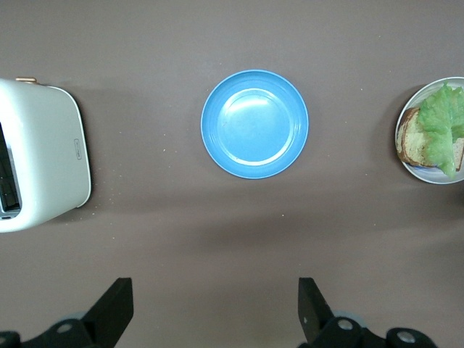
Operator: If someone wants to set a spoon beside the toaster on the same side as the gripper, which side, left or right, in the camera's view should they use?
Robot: right
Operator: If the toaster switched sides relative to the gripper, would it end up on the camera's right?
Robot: yes
